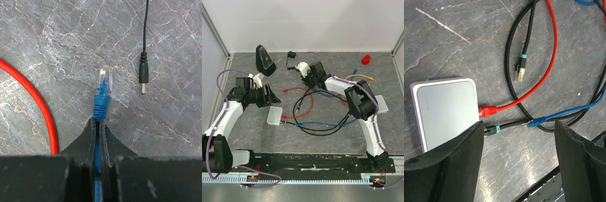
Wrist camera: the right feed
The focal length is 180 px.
Prompt: Does the end effector need a leftward or rightward shift to align with the small pale switch box at (446,111)?
Response: left

Prompt: From the jaws, how far left or right is the red plug at (487,111), in inches?
Response: 1.8 inches left

Prompt: Advance the TCP 6 inches along its approach direction: would it remain short of the red plug at (487,111)? Return a boolean.
Response: false

Prompt: Robot, how far forward along the approach axis is the small pale switch box at (446,111) from your fingertips, in inches?
Response: around 1.8 inches

